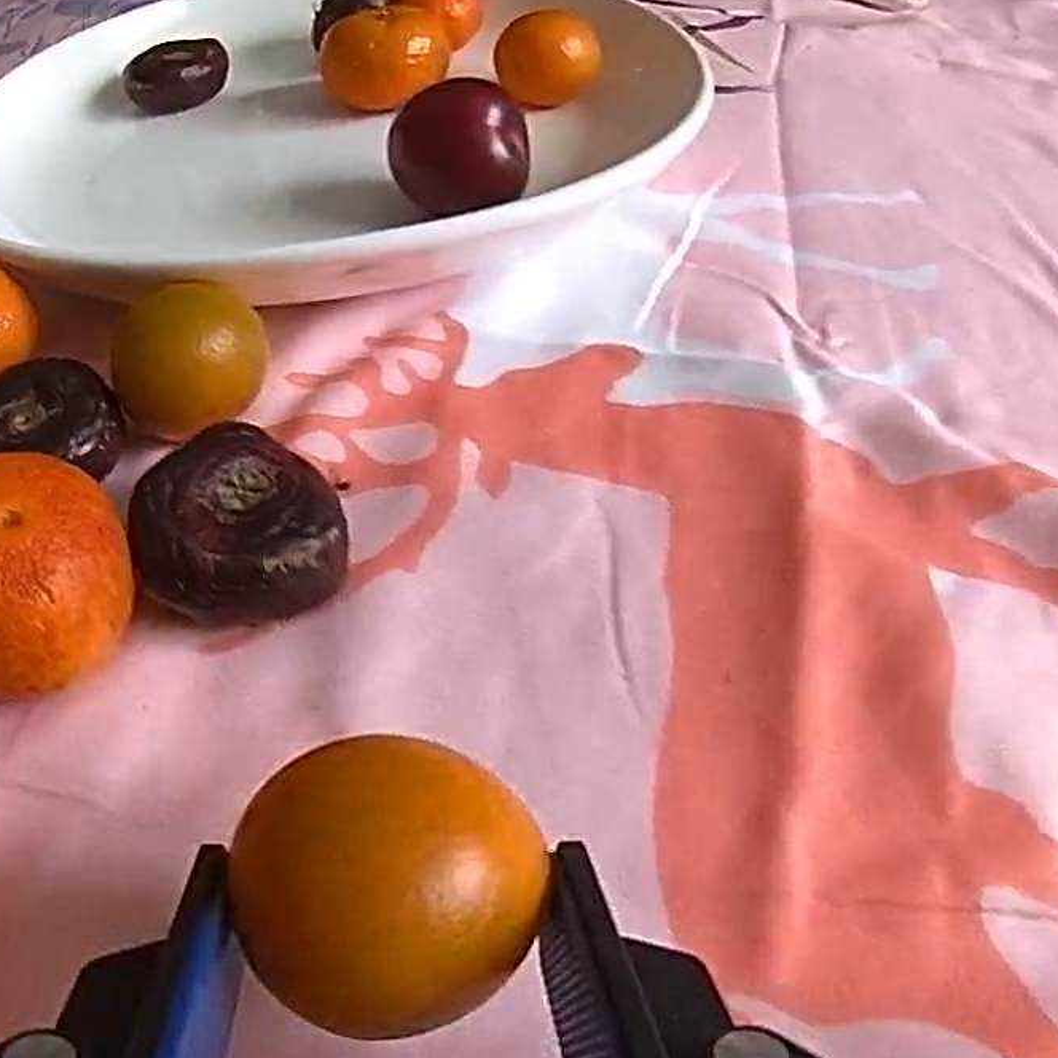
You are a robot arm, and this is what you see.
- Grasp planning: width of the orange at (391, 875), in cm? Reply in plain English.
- Width-wise, the orange at (391, 875) comes in at 3.6 centimetres.
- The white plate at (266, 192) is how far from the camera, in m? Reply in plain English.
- The distance between the lens and the white plate at (266, 192) is 0.284 metres.
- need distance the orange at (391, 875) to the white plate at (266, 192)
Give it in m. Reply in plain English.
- The vector from the orange at (391, 875) to the white plate at (266, 192) has a length of 0.246 metres.
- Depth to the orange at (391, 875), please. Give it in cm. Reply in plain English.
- The orange at (391, 875) appears at a camera distance of 10.2 centimetres.
